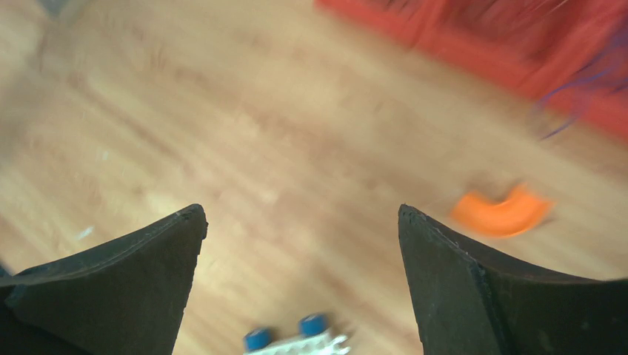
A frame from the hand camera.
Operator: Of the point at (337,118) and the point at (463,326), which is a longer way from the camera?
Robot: The point at (337,118)
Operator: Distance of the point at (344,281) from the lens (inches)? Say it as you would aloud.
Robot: Thirteen inches
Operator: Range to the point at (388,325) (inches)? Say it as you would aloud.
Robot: Thirteen inches
